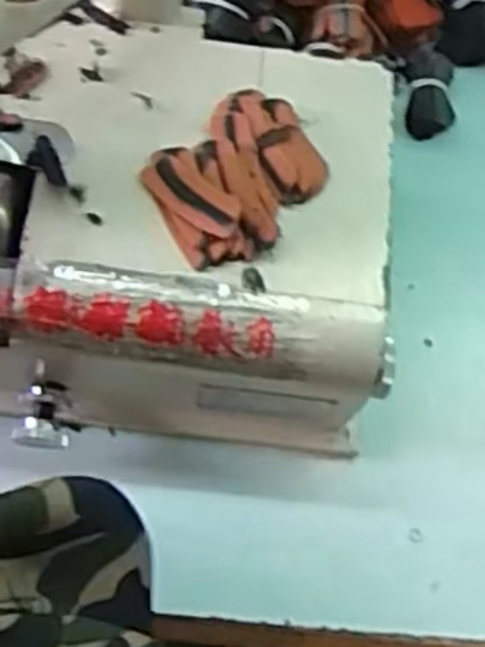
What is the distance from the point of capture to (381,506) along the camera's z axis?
704 mm

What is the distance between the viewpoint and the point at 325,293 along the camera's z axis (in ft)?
1.94

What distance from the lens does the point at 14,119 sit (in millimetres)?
591

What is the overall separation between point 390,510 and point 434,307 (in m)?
0.16

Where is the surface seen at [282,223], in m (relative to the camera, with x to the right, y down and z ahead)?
(0.024, -0.062, 0.599)

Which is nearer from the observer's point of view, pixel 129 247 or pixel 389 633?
pixel 129 247

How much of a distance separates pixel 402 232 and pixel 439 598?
267 mm

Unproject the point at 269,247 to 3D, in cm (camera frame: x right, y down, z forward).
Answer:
(1.6, -4.6, 58.9)

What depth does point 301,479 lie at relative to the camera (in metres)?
0.70

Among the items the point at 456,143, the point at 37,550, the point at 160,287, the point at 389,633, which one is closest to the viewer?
the point at 37,550

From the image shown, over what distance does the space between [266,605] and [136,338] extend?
0.21 meters

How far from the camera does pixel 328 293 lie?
23.33 inches

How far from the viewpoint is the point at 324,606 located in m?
0.67

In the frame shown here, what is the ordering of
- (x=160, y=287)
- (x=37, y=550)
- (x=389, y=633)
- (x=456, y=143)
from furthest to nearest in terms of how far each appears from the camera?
(x=456, y=143) → (x=389, y=633) → (x=160, y=287) → (x=37, y=550)

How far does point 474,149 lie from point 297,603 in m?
0.39

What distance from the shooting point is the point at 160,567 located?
667 mm

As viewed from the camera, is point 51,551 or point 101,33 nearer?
point 51,551

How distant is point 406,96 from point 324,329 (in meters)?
0.30

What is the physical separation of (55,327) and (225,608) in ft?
0.74

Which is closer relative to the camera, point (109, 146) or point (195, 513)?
point (109, 146)

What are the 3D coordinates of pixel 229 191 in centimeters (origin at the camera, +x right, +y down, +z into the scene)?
(-0.8, -8.0, 58.3)

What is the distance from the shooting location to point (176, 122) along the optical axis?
0.61 metres

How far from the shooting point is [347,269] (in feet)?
1.97
